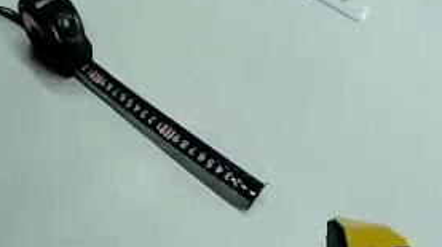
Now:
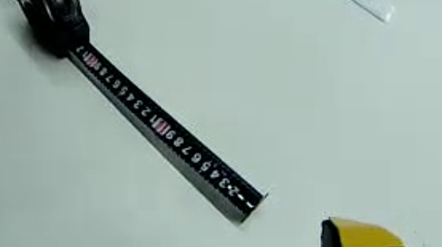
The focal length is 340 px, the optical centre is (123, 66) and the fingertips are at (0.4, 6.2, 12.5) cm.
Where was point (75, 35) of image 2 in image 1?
[79, 55]
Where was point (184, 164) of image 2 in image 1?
[191, 164]
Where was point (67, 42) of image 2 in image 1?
[73, 61]
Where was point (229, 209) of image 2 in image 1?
[235, 198]
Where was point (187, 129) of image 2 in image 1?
[191, 132]
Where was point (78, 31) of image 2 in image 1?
[82, 50]
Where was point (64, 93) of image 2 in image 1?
[73, 108]
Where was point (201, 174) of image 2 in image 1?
[207, 170]
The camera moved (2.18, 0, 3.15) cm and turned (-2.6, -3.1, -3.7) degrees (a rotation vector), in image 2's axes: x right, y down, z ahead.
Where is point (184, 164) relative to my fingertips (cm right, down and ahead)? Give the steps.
Match in image 1: (191, 164)
Lens distortion: too large to triangulate
Depth: about 24.7 cm
Right of the camera: about 4.6 cm
Down from the camera: about 7.5 cm
From the fingertips = (right, down, depth) - fingertips = (4.6, 7.5, 24.7) - (0.4, 6.2, 12.5) = (4.2, 1.3, 12.2) cm
Between the fingers? no
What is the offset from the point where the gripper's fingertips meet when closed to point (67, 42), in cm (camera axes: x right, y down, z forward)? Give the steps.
Match in image 1: (73, 61)
Lens distortion: small
Without the rotation = (73, 61) rotated by (2.6, 3.1, 3.7) degrees = (92, 43)
Shift in x = 92 - 67 = 25 px
Pixels from centre = 92 - 123 = -31 px
Depth = (focal length * move right - pixels from centre * move ahead) / shift = (340 * 2.18 - (-31) * 3.15) / 25 = (741.2 - (-97.65)) / 25 = 838.85 / 25 = 33.6 cm
Right of the camera = (x - centre x) * depth / focal length = (67 - 123) * 33.6 / 340 = -5.5 cm
Down from the camera = (y - centre y) * depth / focal length = (42 - 66) * 33.6 / 340 = -2.4 cm
From the fingertips = (right, down, depth) - fingertips = (-5.5, -2.4, 33.6) - (0.4, 6.2, 12.5) = (-5.9, -8.6, 21.1) cm
Between the fingers? no
